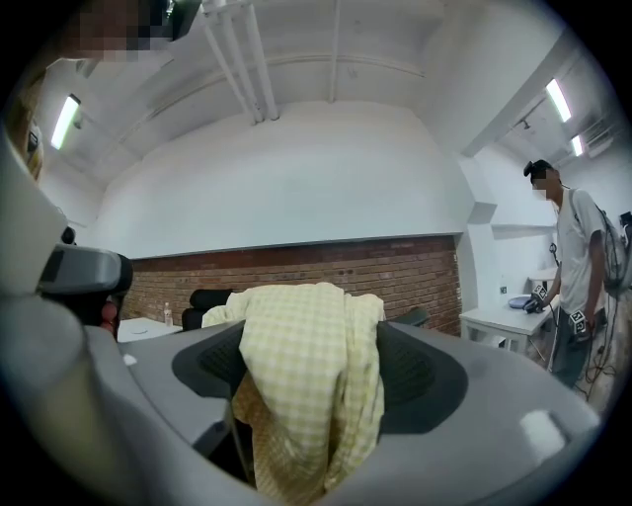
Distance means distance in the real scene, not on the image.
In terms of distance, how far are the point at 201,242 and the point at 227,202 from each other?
396 mm

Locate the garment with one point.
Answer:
(308, 390)

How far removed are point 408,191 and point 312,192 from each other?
0.787m

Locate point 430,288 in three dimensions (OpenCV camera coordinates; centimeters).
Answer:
(98.6, 31.4, 107.3)

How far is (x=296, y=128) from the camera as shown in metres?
1.184

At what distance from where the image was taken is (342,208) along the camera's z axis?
105.2 cm

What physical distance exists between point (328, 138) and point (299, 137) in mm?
261

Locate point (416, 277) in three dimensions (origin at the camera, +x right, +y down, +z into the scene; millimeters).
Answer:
(839, 213, 1089)

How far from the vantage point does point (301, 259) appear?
1127 millimetres

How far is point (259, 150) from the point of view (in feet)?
3.796

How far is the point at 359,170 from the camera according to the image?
43.02 inches

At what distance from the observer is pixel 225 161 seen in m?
1.159

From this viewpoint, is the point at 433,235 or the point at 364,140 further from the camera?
the point at 364,140

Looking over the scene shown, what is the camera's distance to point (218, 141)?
1.212m

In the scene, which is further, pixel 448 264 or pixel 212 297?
pixel 448 264

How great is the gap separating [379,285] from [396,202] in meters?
0.663

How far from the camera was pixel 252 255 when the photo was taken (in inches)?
45.01
